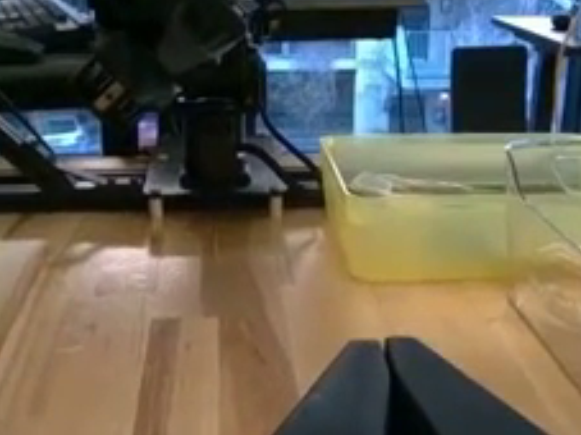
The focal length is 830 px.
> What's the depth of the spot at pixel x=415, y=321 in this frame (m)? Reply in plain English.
The camera sees the spot at pixel x=415, y=321 at a depth of 0.544 m.
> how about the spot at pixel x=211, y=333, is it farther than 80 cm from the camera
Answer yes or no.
No
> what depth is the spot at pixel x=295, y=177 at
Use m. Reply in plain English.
Along the camera's viewing axis, the spot at pixel x=295, y=177 is 0.773 m out.
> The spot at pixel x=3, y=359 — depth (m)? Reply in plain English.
Relative to the camera, the spot at pixel x=3, y=359 sits at a depth of 0.494 m.
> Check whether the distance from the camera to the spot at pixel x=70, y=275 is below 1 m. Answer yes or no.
Yes
